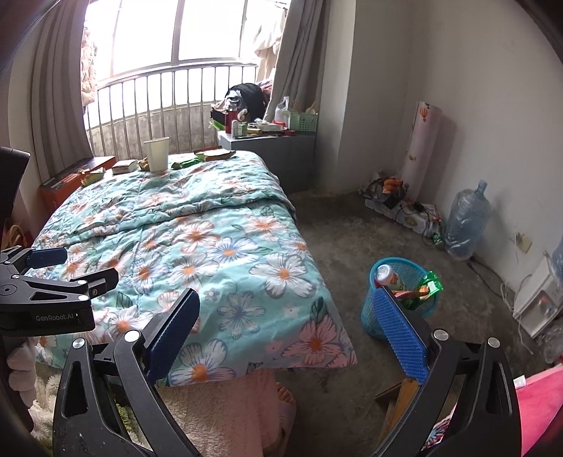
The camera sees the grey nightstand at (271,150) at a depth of 1.24 m.
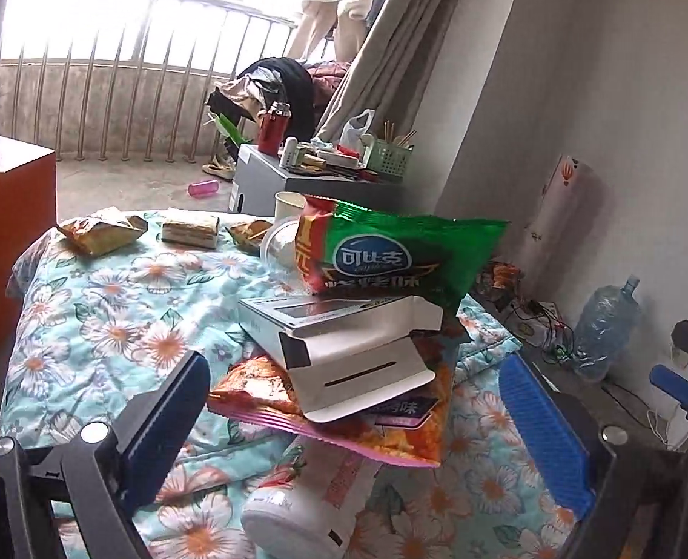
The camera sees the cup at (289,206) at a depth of 0.44 m.
